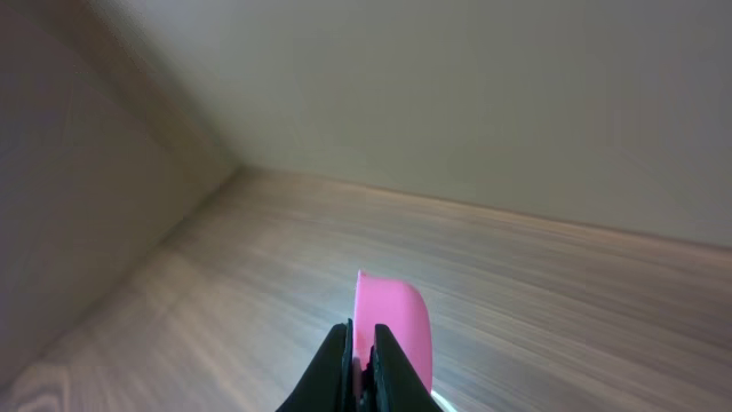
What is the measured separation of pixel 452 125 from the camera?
1.407 ft

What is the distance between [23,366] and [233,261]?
0.487 m

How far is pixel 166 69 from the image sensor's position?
2.611 feet

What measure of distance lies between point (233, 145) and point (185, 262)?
30.9cm

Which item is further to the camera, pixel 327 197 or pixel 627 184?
pixel 327 197

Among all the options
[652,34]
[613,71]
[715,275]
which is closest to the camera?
[652,34]

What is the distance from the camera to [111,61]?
746 mm

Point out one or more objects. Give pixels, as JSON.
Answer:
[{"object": "pink scoop", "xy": [394, 326]}]

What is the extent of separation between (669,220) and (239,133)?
76.0cm

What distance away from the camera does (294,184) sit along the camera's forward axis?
77.7 cm

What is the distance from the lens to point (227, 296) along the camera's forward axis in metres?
0.612

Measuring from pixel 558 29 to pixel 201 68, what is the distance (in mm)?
628

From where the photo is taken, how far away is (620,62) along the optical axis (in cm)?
27.9

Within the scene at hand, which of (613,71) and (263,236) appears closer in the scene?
(613,71)

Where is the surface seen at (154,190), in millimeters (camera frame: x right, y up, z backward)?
(-469, 33, -834)

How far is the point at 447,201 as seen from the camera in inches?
21.41

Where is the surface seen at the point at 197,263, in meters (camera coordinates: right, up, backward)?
(-0.323, -0.115, -0.725)

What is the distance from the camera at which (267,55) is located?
54.2 cm
